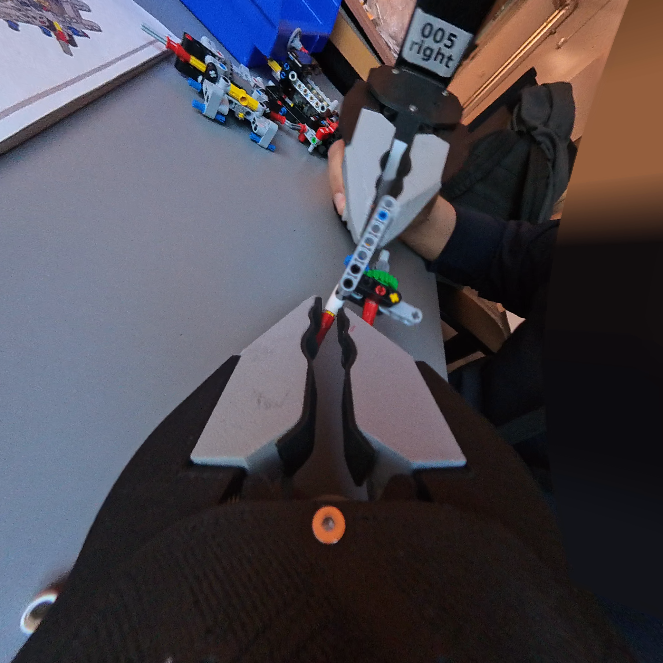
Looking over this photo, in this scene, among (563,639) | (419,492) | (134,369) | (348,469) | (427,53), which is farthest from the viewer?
(427,53)

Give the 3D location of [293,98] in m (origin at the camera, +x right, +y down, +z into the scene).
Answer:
(-0.042, -0.258, 0.308)

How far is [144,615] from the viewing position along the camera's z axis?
40 mm

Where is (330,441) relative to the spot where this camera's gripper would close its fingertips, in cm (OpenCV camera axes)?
(0.0, 8.1, 1.4)

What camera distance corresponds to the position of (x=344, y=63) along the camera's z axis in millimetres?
464

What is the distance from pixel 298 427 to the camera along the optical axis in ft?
0.235

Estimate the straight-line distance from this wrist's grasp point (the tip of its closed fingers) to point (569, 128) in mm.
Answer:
1349

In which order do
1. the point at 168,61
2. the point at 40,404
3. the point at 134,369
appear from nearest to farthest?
the point at 40,404 → the point at 134,369 → the point at 168,61

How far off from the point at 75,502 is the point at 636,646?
0.300m

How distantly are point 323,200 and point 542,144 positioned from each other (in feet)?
3.600

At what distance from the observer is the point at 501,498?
0.188 feet

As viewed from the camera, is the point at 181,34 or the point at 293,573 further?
the point at 181,34

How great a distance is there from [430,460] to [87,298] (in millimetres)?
146

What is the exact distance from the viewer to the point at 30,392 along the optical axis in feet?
0.318

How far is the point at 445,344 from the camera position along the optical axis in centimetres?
57.1

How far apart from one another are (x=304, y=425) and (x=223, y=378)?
1.25 inches

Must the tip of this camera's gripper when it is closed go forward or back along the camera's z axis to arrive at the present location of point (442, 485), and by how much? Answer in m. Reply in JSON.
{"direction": "back", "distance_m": 0.093}

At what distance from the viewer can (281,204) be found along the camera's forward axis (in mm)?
236

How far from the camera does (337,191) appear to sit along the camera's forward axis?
251mm

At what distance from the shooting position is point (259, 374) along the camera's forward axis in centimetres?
8.8

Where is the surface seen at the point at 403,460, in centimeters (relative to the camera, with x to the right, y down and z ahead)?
(1.7, 3.0, 6.4)

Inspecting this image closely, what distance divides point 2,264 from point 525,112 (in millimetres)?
1369

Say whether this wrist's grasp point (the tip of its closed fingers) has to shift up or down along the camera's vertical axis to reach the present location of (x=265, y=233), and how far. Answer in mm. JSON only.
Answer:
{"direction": "up", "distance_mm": 59}

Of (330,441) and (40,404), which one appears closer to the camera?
(40,404)

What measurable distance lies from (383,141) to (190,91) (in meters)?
0.169

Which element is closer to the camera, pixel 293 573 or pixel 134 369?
pixel 293 573

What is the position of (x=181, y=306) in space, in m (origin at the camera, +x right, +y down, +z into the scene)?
(-0.078, -0.013, 0.144)
